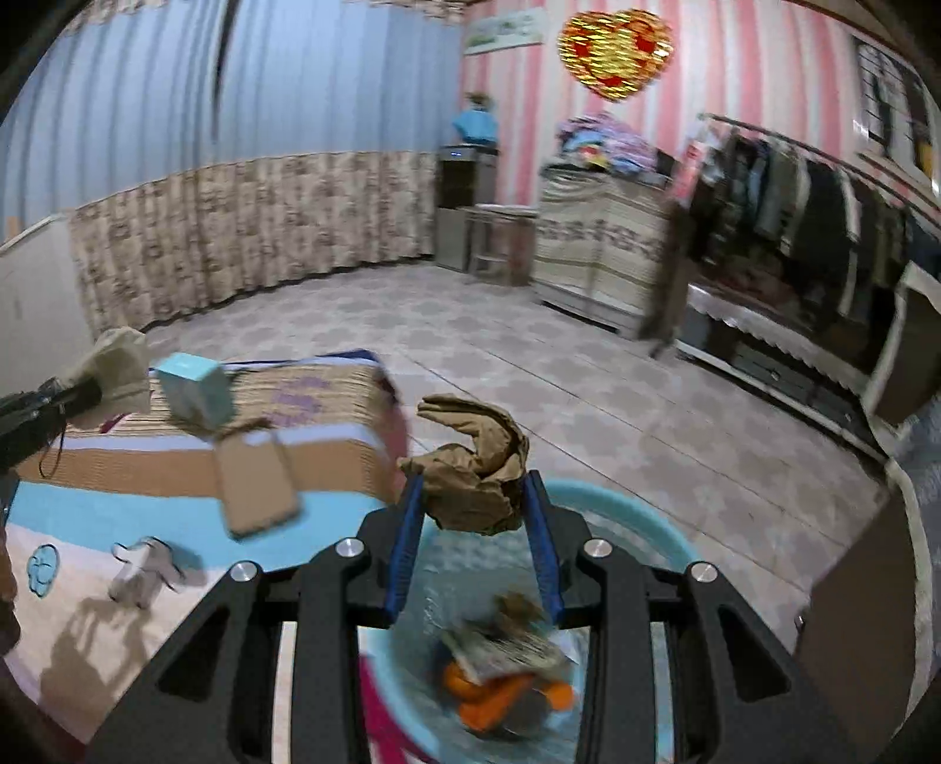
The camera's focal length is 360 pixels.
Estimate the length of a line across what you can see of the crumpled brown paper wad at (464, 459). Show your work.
True size ≈ 4.9 cm
Opposite edges: (455, 530), (473, 399)
Size in the image = √((473 − 455)² + (530 − 399)²) = 132 px
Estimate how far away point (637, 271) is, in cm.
168.6
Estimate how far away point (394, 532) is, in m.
0.081
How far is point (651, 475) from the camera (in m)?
1.003
